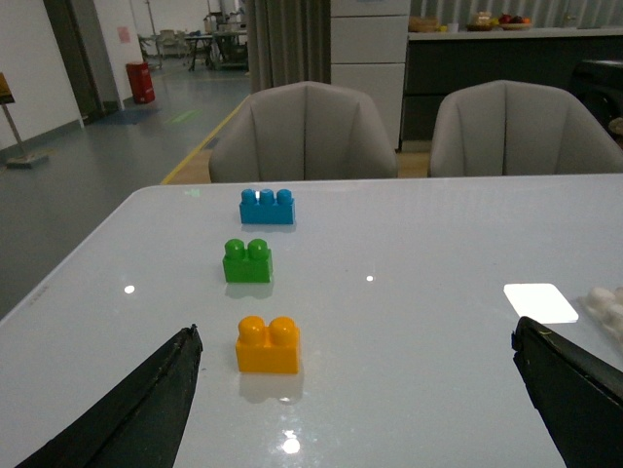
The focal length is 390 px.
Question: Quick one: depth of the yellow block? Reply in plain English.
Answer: It's 395 mm away.

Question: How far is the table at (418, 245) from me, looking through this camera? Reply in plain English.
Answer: About 638 mm from the camera.

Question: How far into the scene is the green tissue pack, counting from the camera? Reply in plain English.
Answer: I can't find the green tissue pack in this picture.

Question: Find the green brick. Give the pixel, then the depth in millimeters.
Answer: (247, 262), 534 mm

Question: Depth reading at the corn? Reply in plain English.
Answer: No corn in view, so I can't say.

